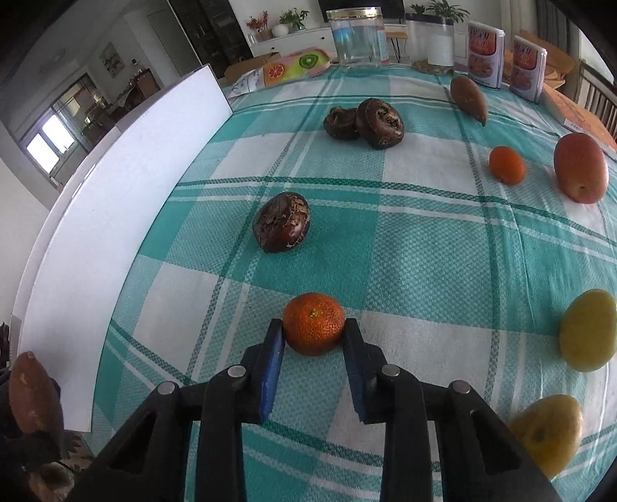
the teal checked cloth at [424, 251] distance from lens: 0.133 metres
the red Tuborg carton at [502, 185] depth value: not in the image
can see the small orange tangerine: yes
